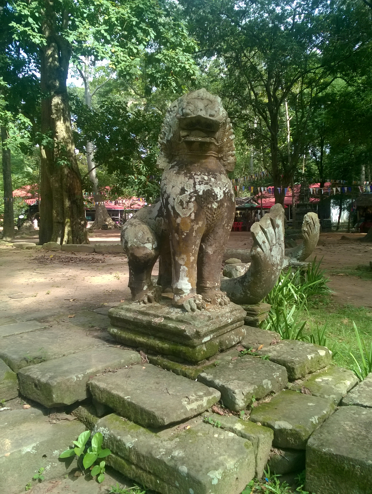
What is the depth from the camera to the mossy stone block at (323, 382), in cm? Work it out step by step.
Edges: (288, 388), (358, 379)
Actual size across the view ≈ 39.4 cm
Size in pixels = √((358 − 288)² + (388 − 379)²) = 71 px
Focal length ≈ 360 px
Distance from the camera = focal length × actual size ÷ size in pixels = 360 × 39.4 ÷ 71 = 199.8 cm
